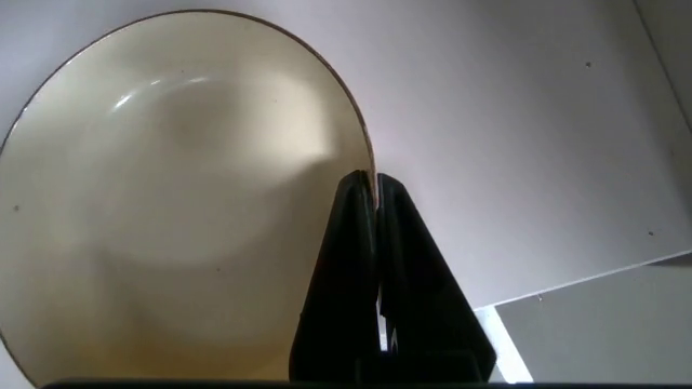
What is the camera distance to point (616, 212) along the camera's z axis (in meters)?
0.148

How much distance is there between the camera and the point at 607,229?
0.147m

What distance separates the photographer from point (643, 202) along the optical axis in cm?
14.8

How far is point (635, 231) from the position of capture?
0.485ft

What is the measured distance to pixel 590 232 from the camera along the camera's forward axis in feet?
0.486
